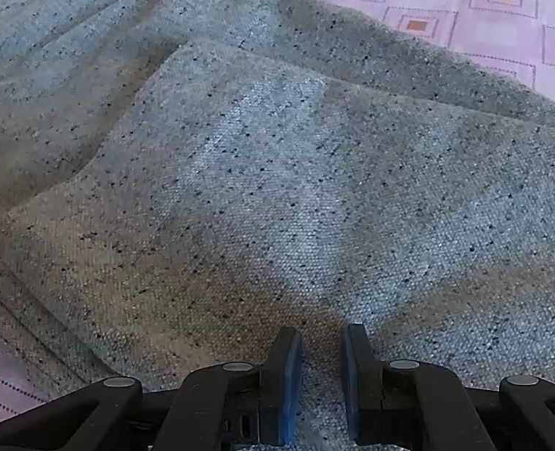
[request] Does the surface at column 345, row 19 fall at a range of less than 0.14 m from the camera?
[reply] No
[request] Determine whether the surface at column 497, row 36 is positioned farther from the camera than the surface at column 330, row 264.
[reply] Yes
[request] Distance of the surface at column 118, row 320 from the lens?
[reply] Maybe 0.147 m.
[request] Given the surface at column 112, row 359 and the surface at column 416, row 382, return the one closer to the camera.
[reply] That would be the surface at column 416, row 382.
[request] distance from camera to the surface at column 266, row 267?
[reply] That's 0.148 m.
